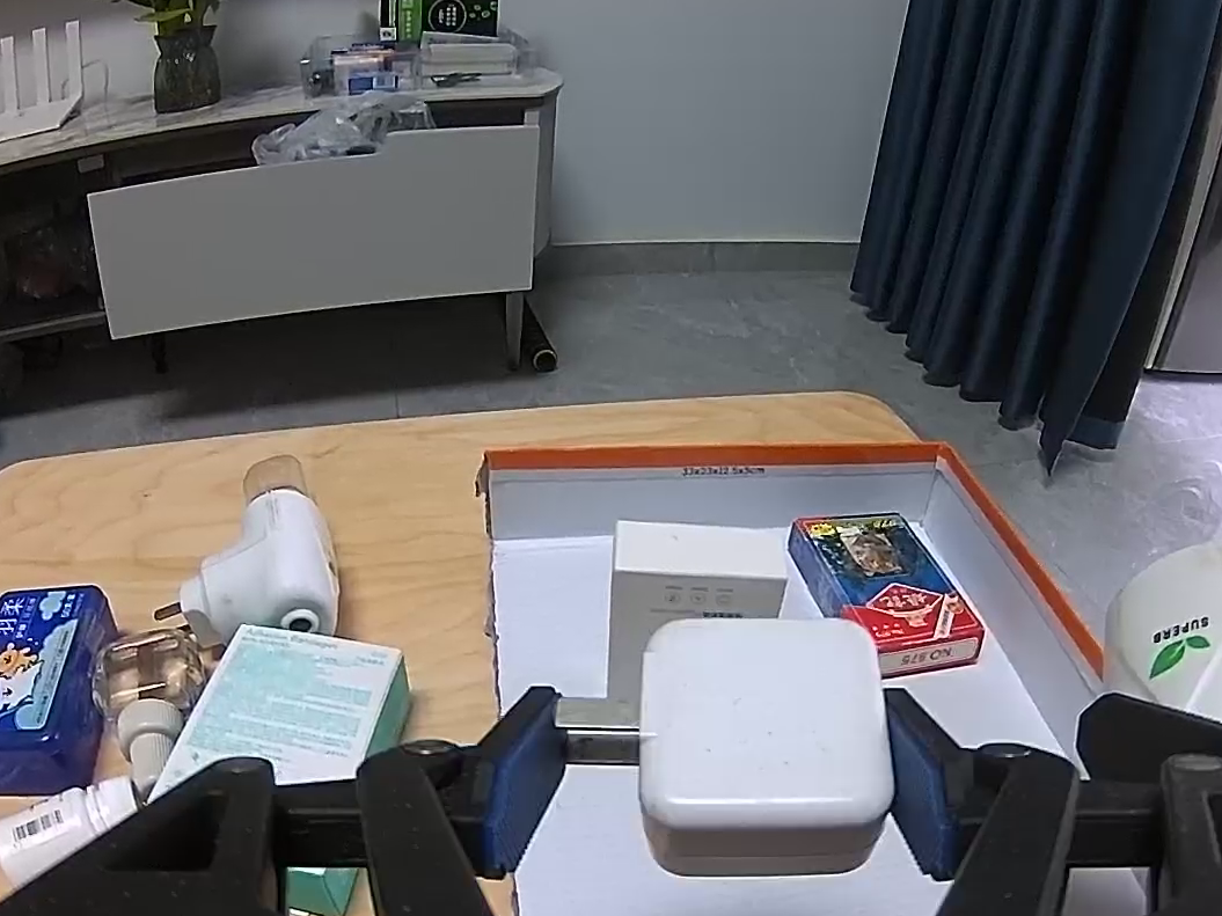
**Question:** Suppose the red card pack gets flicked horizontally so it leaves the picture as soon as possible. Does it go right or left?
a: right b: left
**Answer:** a

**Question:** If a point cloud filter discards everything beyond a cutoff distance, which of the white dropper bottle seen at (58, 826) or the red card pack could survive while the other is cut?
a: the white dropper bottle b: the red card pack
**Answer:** a

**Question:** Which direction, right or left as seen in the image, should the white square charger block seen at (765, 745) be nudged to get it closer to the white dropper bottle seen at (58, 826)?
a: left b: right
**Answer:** a

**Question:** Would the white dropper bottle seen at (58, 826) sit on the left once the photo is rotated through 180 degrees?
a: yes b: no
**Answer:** b

